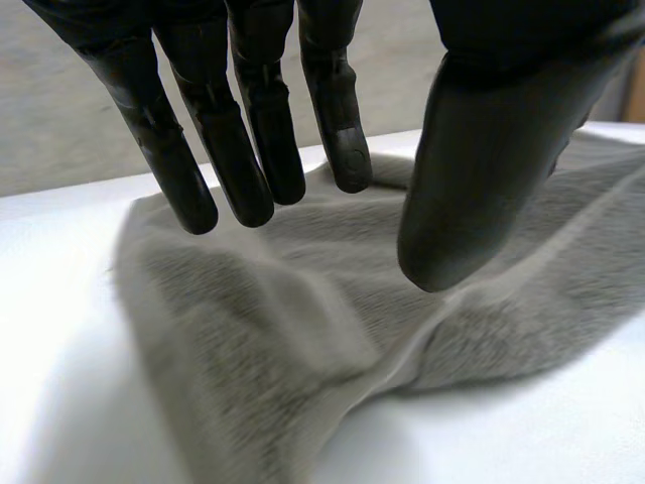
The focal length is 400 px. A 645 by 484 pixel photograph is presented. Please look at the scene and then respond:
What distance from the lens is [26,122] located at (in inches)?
20.68

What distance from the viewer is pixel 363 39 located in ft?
2.39

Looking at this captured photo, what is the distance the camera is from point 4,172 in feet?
1.74

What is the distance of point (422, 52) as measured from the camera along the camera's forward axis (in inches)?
31.48

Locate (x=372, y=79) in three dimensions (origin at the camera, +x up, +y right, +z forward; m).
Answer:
(0.322, 0.095, 0.763)

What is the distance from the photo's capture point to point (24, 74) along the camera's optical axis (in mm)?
509

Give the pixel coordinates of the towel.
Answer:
(301,333)

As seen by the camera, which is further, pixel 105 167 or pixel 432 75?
pixel 432 75

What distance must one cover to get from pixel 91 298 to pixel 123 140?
1.324ft

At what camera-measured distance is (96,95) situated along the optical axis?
55.4 cm

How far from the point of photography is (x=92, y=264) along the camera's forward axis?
12.29 inches

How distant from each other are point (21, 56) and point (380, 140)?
0.57 meters

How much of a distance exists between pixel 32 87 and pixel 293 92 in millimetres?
381

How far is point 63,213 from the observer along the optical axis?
43.9cm

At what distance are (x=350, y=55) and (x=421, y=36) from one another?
0.574 ft

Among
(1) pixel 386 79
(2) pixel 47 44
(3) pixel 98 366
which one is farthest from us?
(1) pixel 386 79

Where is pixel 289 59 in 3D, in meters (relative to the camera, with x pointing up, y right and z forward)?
(0.316, -0.057, 0.671)

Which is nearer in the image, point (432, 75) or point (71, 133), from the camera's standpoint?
point (71, 133)
